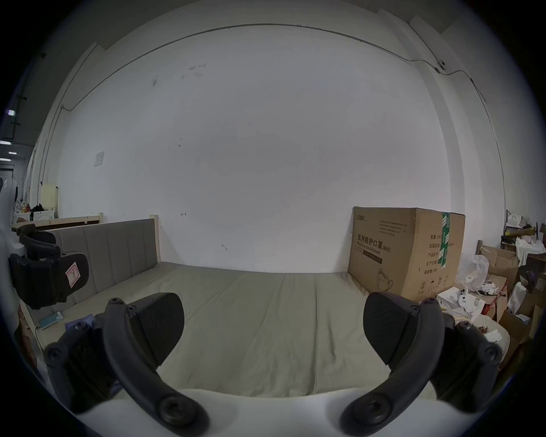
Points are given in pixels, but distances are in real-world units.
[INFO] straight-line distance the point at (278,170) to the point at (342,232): 63 centimetres
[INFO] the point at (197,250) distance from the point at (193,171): 59 centimetres
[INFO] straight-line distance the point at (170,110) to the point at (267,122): 91 centimetres
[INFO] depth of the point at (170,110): 103 centimetres
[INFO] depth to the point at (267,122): 103 centimetres
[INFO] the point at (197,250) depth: 111 centimetres
